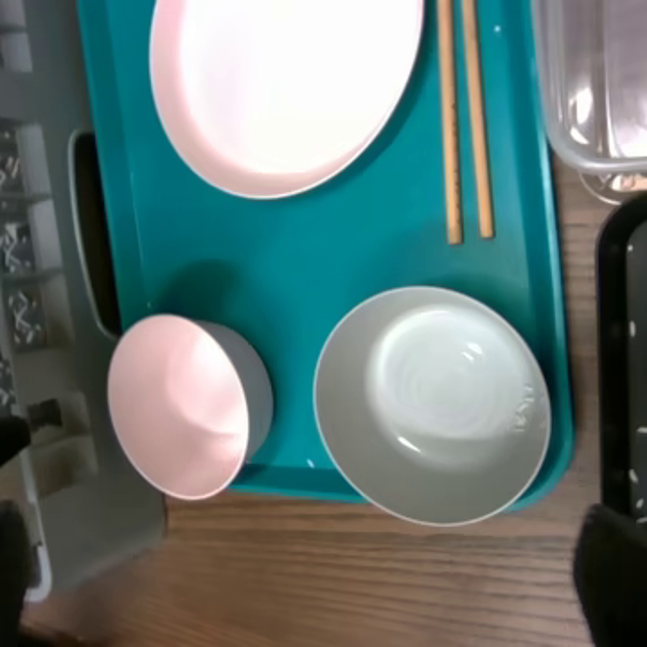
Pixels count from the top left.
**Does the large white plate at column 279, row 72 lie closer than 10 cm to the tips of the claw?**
nope

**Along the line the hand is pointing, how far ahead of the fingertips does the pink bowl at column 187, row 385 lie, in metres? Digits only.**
0.294

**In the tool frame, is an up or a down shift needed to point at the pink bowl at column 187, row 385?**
down

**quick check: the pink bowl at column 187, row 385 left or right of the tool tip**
left

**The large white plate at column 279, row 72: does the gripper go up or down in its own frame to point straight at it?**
up

